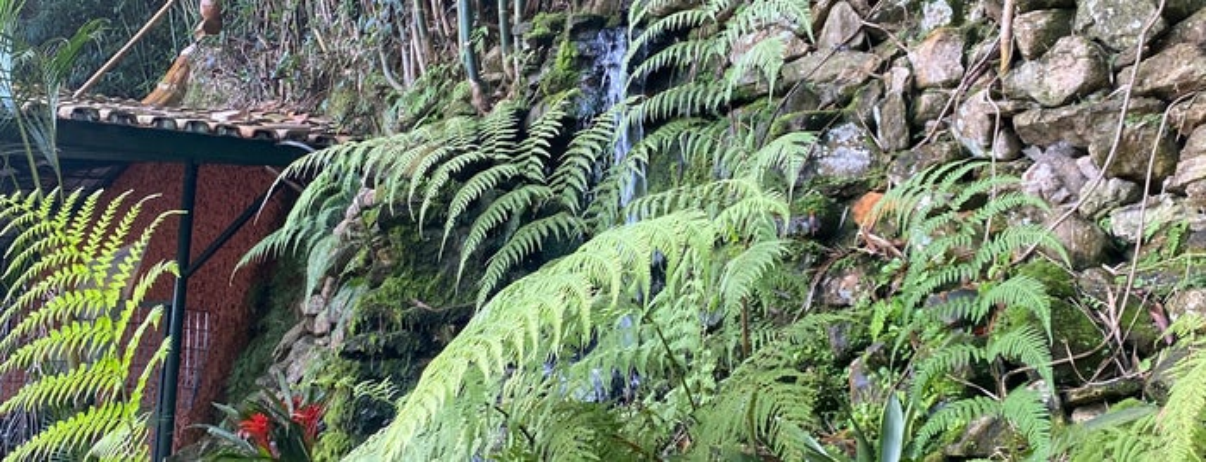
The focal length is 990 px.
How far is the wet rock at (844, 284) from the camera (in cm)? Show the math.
Opposite edges: (822, 291), (867, 291)
Real size ≈ 10.7 cm
Size in the image = 867 - 822 = 45 px
Distance = focal length · real size / size in the image = 990 · 10.7 / 45 = 235.4 cm
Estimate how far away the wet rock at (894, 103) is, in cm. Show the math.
Opposite edges: (893, 66), (890, 152)
Real size ≈ 22.8 cm
Size in the image = √((893 - 890)² + (152 - 66)²) = 86 px
Distance = focal length · real size / size in the image = 990 · 22.8 / 86 = 262.5 cm
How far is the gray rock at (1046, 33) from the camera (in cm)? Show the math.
Opposite edges: (1013, 32), (1070, 32)
Real size ≈ 13.8 cm
Size in the image = 1070 - 1013 = 57 px
Distance = focal length · real size / size in the image = 990 · 13.8 / 57 = 239.7 cm
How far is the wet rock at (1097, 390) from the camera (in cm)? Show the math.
Opposite edges: (1062, 399), (1144, 383)
Real size ≈ 15.1 cm
Size in the image = √((1144 - 1062)² + (399 - 383)²) = 84 px
Distance = focal length · real size / size in the image = 990 · 15.1 / 84 = 178.0 cm
